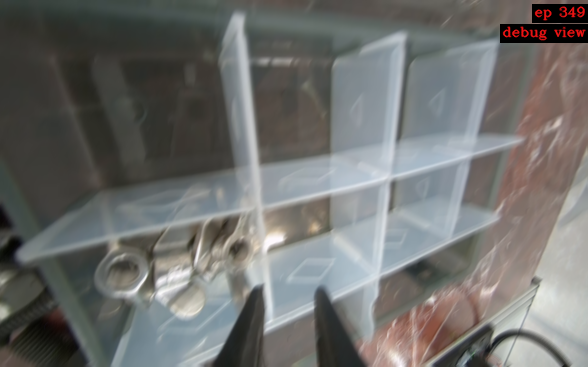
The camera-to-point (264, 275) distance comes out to 9.7 cm.
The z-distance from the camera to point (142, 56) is 10.0 cm.
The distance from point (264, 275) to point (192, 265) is 3.9 cm.
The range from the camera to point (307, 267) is 14.2 cm.
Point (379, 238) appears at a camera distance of 12.6 cm.
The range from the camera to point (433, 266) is 21.2 cm.
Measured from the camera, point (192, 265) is 10.5 cm away.
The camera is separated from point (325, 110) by 14.7 cm.
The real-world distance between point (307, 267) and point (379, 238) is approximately 5.1 cm.
